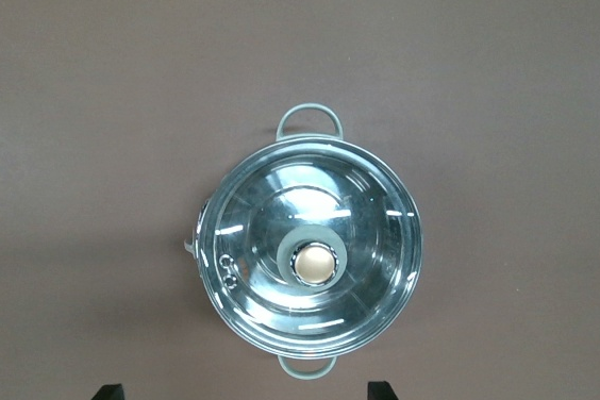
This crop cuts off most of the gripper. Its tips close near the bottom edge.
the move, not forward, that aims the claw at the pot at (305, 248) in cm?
right 4.3 centimetres; up 2.5 centimetres

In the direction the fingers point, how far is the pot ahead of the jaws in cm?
~23.2 centimetres

